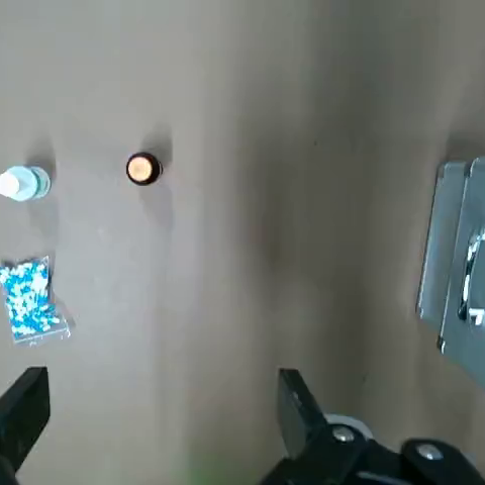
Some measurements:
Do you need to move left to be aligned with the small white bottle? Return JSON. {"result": true}
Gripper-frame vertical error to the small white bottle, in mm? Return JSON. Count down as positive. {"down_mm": -88}
